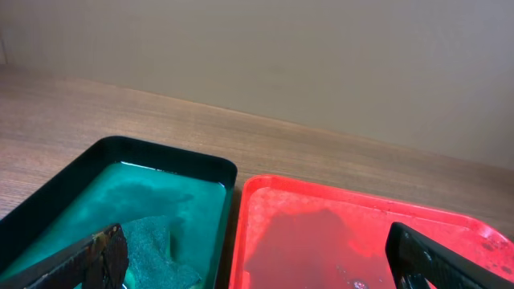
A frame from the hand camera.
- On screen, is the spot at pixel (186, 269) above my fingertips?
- no
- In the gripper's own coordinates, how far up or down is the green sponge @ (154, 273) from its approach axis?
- down by 12.4 cm
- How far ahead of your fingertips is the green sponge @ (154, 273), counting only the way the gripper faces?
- 8.0 cm
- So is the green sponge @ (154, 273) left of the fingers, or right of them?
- left
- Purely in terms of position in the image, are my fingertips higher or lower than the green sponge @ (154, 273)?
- higher
